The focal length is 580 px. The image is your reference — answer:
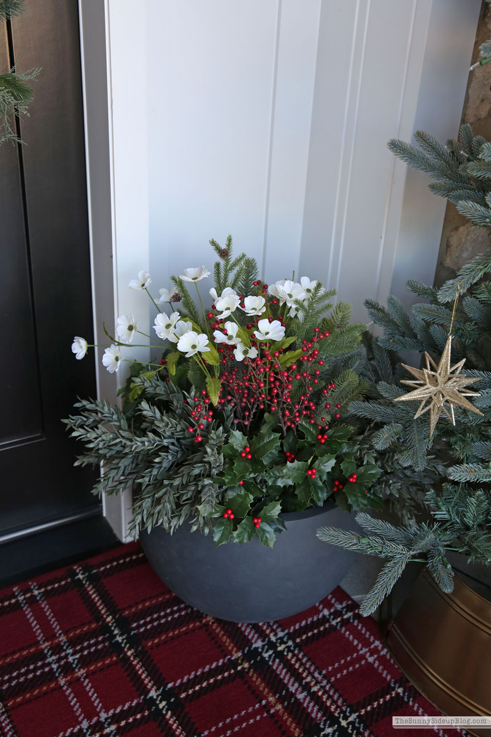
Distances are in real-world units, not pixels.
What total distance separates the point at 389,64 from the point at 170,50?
0.53 m

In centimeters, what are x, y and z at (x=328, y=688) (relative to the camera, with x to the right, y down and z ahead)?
(18, 70, 126)

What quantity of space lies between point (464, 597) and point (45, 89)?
1435mm

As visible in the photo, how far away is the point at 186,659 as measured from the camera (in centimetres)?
131

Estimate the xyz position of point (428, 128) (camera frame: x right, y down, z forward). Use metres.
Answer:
(0.45, -0.59, 1.41)

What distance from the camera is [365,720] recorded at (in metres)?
1.20

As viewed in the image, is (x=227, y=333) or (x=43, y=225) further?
(x=43, y=225)

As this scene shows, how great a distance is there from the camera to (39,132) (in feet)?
4.38

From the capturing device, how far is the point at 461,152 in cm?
120

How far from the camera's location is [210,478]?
45.8 inches

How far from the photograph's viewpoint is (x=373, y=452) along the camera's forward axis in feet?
4.09

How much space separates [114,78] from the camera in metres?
1.25

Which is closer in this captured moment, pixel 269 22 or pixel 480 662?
pixel 480 662

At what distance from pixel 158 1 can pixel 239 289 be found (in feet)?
2.26

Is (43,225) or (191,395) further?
(43,225)

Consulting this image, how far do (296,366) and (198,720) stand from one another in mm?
759

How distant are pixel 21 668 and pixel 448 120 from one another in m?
1.63

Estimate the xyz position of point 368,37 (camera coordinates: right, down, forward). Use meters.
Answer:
(0.31, -0.84, 1.46)

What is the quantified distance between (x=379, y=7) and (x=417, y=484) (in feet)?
3.82

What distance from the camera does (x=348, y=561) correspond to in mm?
1374

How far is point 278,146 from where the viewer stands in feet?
5.37
